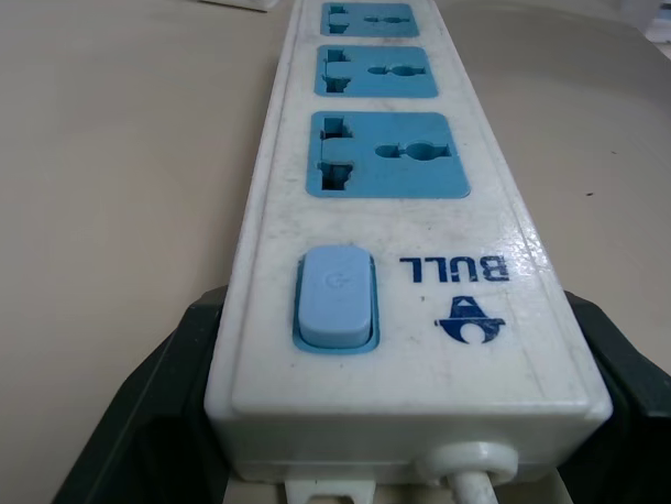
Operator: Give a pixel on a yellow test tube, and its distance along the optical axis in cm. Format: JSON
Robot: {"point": null, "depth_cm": null}
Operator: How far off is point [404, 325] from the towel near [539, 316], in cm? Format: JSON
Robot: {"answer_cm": null}
Operator: How much extra depth does point [370, 179] have over the small blue switch near [334, 296], in cm? Format: JSON
Robot: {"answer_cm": 2.4}
Operator: camera distance: point [520, 372] less than point [286, 226]? Format: JSON
Robot: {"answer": true}
